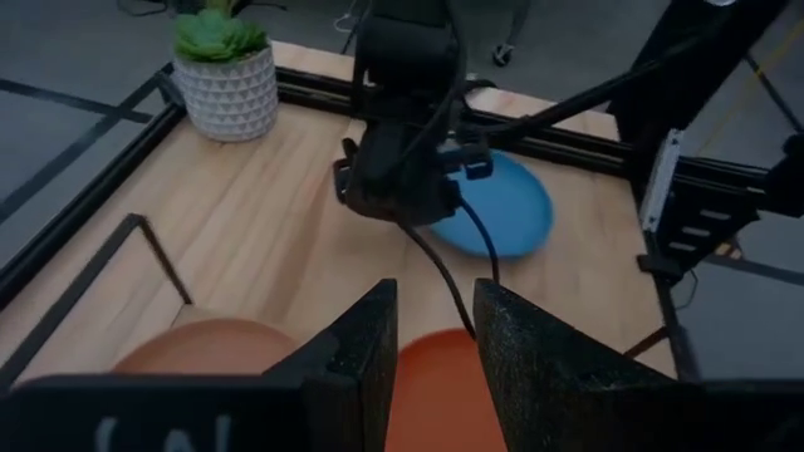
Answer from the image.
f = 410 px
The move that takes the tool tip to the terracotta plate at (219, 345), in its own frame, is 0.174 meters to the left, 0.162 meters down and 0.202 meters forward.
